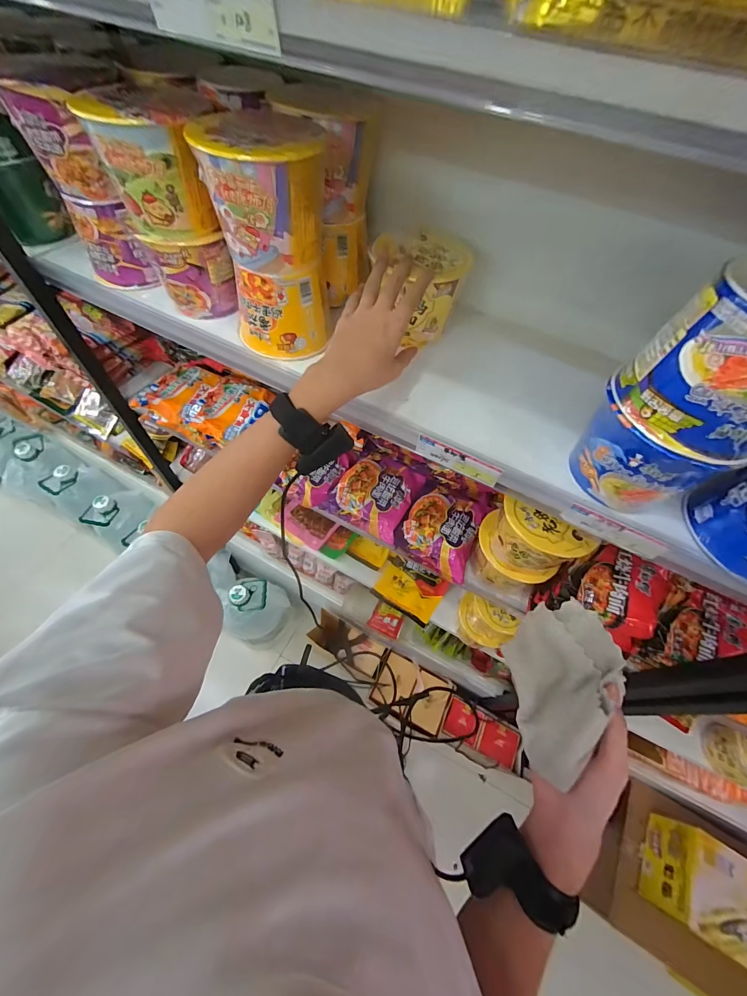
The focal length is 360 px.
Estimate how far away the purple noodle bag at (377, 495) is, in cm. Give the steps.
Edge pixels: (393, 458), (358, 529)
True span ~ 14.7 cm
Span in pixels = sqrt((393 - 358)**2 + (529 - 458)**2) = 79 px
Depth = focal length * true span / span in pixels = 360 * 14.7 / 79 = 67.0 cm
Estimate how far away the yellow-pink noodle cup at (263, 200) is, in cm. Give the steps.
Edge pixels: (253, 109), (253, 270)
True span ~ 17.5 cm
Span in pixels = 270 - 109 = 161 px
Depth = focal length * true span / span in pixels = 360 * 17.5 / 161 = 39.1 cm
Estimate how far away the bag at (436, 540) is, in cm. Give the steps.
Edge pixels: (475, 494), (444, 580)
True span ~ 16.4 cm
Span in pixels = sqrt((475 - 444)**2 + (580 - 494)**2) = 91 px
Depth = focal length * true span / span in pixels = 360 * 16.4 / 91 = 64.9 cm
